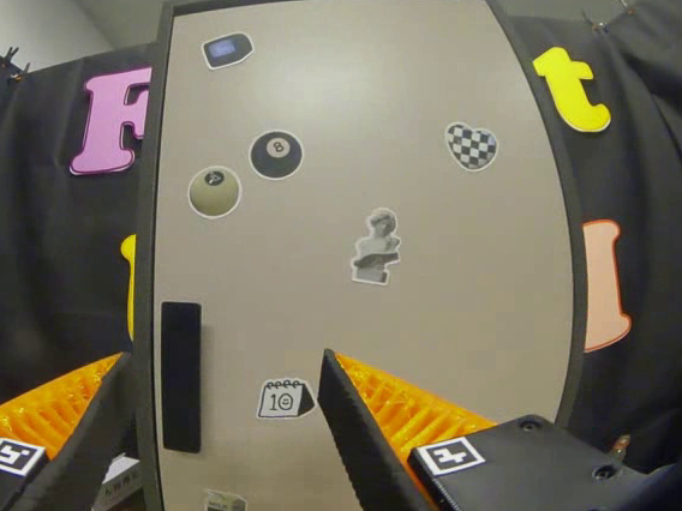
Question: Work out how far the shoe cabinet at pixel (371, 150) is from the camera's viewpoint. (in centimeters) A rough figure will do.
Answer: 30 cm

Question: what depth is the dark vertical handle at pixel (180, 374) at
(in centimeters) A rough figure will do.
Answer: 26 cm

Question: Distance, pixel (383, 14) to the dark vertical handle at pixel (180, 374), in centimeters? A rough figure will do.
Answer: 41 cm

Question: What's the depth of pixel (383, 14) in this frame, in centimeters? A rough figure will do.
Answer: 32 cm

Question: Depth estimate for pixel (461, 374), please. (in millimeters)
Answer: 277 mm

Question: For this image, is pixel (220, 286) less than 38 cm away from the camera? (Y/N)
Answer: Y

